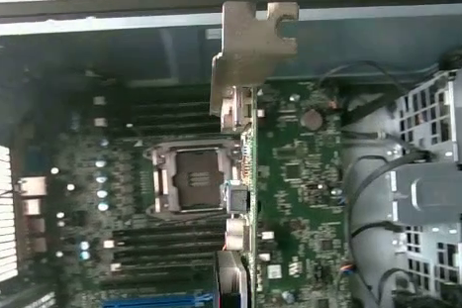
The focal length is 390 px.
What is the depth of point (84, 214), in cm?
37.6
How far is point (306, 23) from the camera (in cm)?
25.8
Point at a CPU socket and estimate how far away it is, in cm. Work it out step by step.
Location: (191, 172)
Endpoints: (154, 180), (231, 177)
Apparent size = √((231 − 154)² + (180 − 177)²) = 77 px
Actual size ≈ 7.4 cm
Distance = focal length × actual size / apparent size = 390 × 7.4 / 77 = 37.5 cm
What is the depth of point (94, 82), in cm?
35.5
